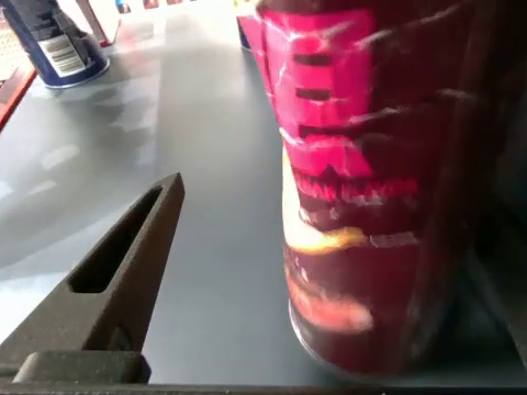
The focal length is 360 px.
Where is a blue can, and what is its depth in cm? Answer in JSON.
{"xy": [69, 58], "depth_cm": 33.0}
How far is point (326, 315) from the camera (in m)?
0.111
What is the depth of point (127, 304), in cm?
8.2
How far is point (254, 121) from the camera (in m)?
0.277
